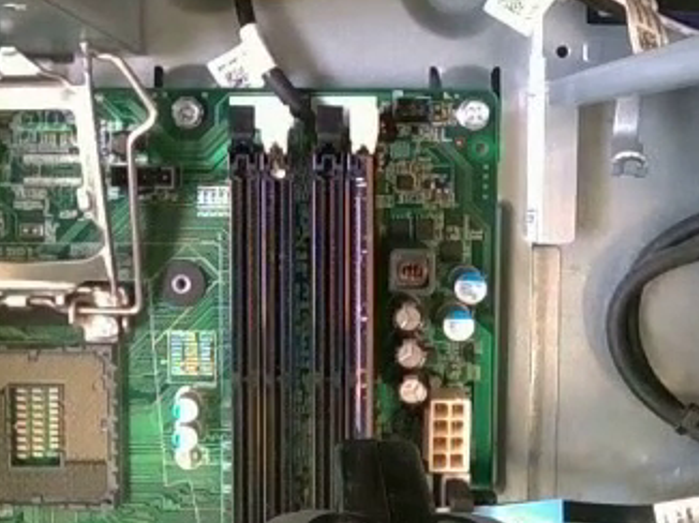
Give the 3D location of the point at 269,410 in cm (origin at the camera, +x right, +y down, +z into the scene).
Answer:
(-2.0, 3.7, 21.5)

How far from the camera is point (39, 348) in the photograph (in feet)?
0.705

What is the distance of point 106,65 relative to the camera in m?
0.198

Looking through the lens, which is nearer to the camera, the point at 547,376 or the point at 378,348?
the point at 378,348

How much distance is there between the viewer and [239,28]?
0.708 ft

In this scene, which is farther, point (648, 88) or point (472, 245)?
point (472, 245)

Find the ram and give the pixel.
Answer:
(354, 301)

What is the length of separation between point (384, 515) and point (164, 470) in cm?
11.2

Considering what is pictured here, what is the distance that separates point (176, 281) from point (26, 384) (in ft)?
0.154

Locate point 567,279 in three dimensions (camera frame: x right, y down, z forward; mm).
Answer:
(59, 5, 234)

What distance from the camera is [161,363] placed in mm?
218

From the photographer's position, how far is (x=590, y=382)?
0.239 meters

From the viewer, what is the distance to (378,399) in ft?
0.707

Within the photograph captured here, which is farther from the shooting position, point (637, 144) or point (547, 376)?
point (547, 376)

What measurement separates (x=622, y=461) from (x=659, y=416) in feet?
0.062

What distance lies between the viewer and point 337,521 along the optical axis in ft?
0.390

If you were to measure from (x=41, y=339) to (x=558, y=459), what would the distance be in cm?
14.3

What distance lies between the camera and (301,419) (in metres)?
0.216
